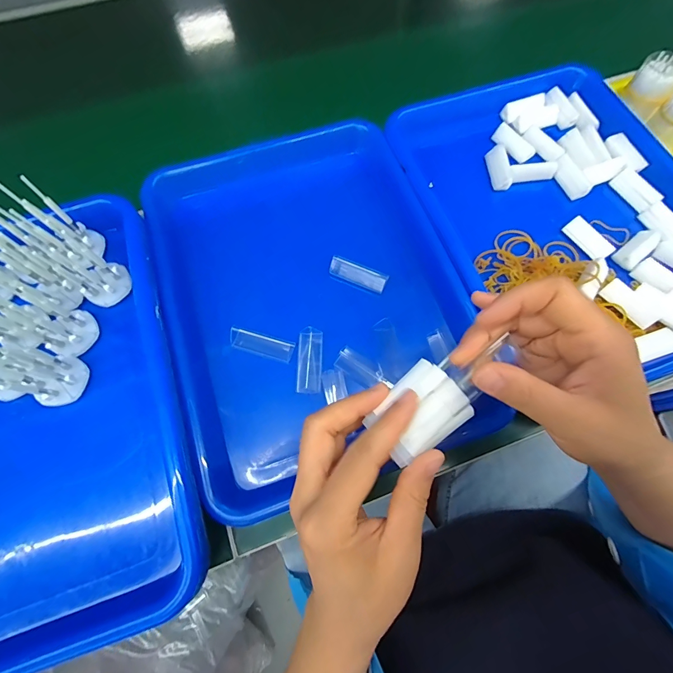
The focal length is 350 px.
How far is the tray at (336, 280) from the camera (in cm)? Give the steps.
Edges: (190, 162), (278, 514)
True size ~ 33.0 cm
Size in the image = sqrt((278 - 190)**2 + (514 - 162)**2) = 363 px
Depth = focal length * true size / size in the image = 350 * 33.0 / 363 = 31.8 cm
